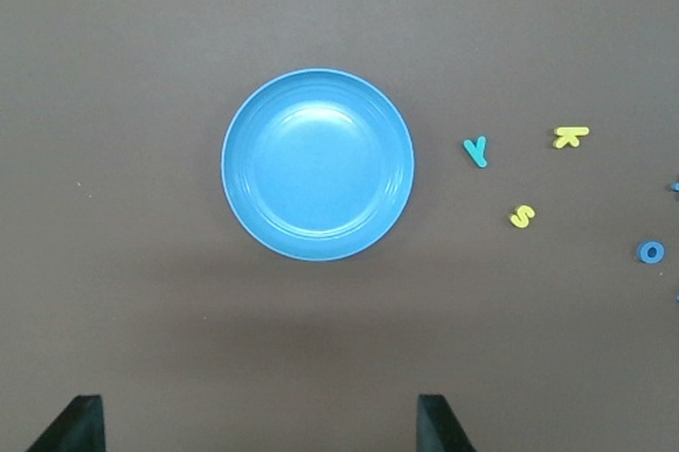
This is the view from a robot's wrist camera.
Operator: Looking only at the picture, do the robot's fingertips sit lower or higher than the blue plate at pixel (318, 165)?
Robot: Lower.
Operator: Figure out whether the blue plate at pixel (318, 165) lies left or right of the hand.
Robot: right
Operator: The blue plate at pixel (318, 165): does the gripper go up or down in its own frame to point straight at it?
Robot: Up.
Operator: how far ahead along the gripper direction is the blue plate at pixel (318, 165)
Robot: 40.7 cm.
